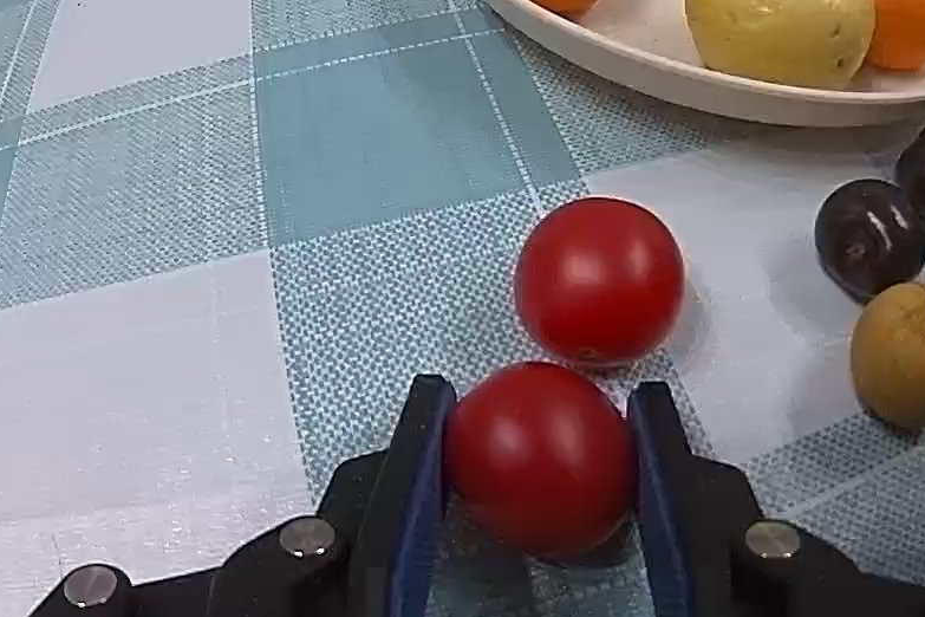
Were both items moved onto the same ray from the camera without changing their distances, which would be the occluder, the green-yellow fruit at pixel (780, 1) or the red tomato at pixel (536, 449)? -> The red tomato.
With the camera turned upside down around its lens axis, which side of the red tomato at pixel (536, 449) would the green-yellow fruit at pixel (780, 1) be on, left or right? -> Left.
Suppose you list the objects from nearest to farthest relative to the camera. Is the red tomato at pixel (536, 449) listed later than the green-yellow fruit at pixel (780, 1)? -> No.
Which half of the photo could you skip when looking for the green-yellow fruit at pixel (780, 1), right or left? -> Left.
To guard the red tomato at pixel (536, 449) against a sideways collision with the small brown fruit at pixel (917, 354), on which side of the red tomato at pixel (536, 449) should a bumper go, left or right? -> Right.
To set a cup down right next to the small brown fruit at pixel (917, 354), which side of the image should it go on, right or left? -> Right.
